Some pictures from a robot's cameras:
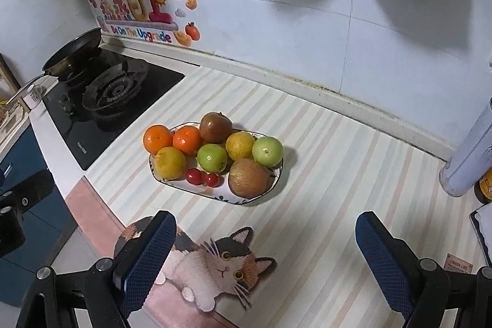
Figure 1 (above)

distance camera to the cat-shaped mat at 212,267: 36.3 centimetres.
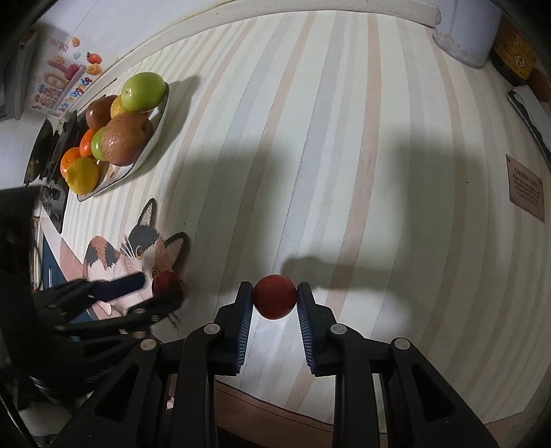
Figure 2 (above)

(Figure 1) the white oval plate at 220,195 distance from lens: 42.5 centimetres.
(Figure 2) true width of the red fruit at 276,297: 2.6 centimetres.
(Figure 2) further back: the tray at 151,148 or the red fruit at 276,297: The tray.
